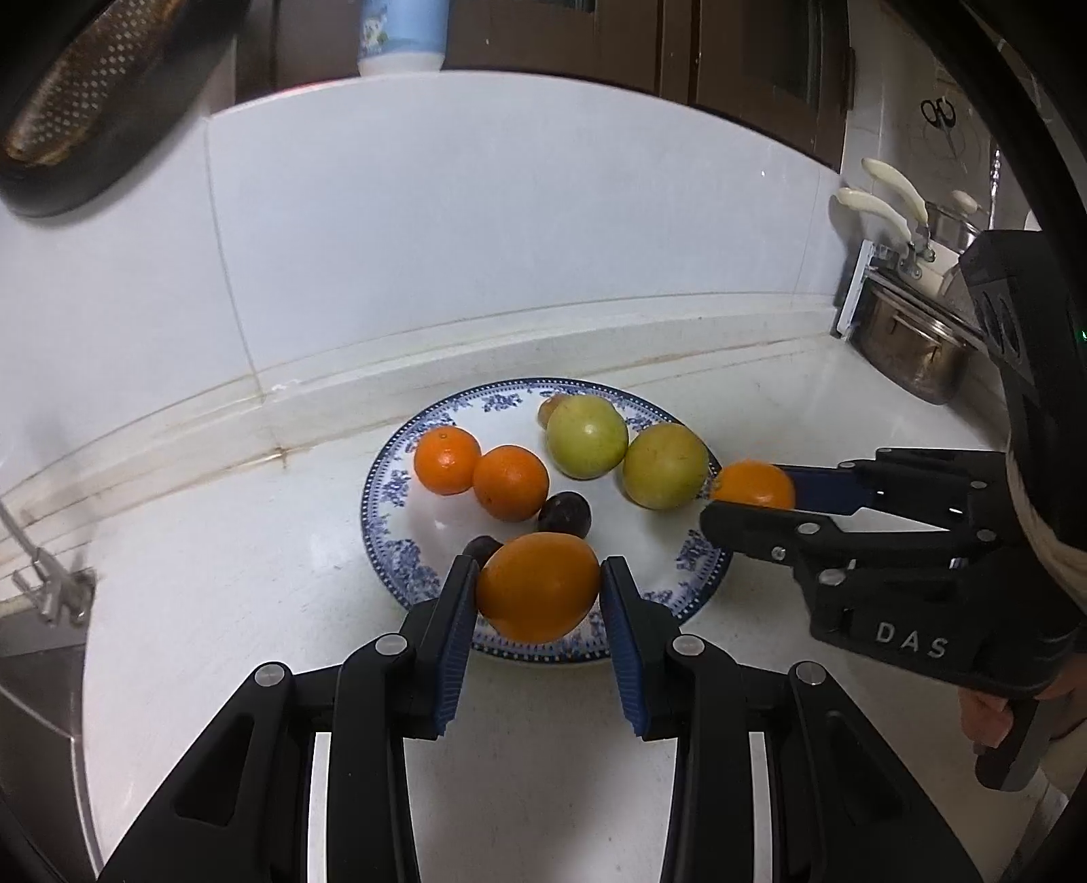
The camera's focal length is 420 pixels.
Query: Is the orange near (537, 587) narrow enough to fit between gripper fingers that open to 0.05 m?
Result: yes
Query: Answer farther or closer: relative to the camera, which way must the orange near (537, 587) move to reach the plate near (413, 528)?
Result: farther
